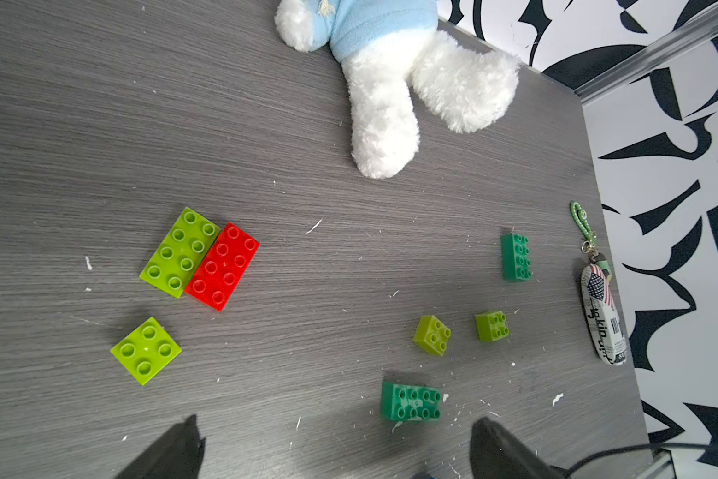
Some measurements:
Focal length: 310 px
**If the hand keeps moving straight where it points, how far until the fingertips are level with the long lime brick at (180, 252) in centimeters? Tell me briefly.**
Approx. 15.9 cm.

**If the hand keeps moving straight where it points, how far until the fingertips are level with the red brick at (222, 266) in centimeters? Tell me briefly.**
Approx. 16.0 cm.

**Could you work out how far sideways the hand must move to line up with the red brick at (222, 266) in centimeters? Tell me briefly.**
About 8.7 cm to the left, I think.

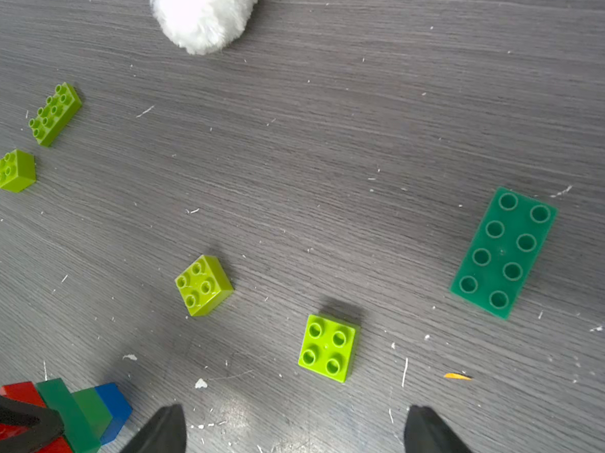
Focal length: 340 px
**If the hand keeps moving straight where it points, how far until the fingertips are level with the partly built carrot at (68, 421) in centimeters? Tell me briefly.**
Approx. 9.7 cm.

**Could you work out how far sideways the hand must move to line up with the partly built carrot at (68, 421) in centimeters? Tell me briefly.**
About 16.9 cm to the left, I think.

